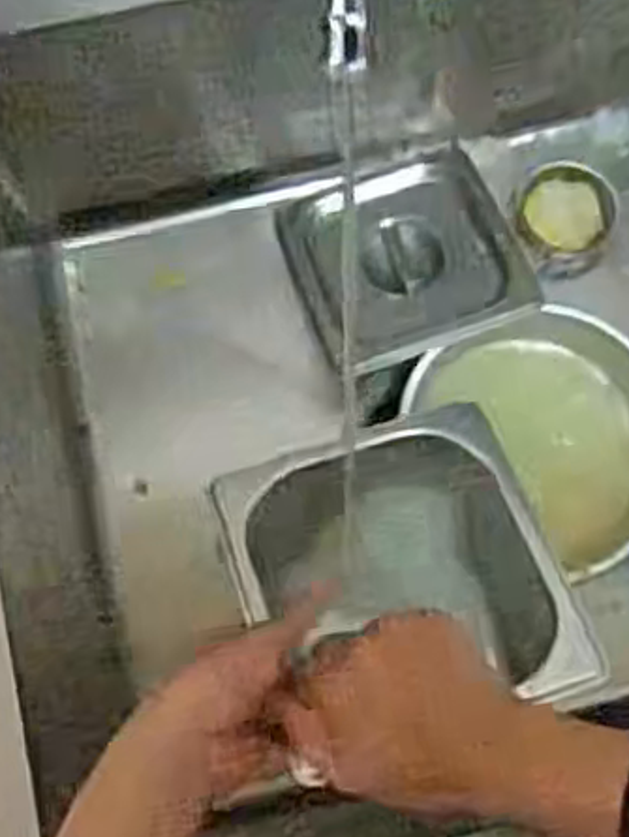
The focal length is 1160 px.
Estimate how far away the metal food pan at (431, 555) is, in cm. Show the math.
Edges: (246, 622), (536, 525)
Physical size ≈ 16.6 cm
Apparent size = √((536 − 246)² + (622 − 525)²) = 306 px
Depth = focal length × physical size ÷ apparent size = 1160 × 16.6 ÷ 306 = 62.9 cm
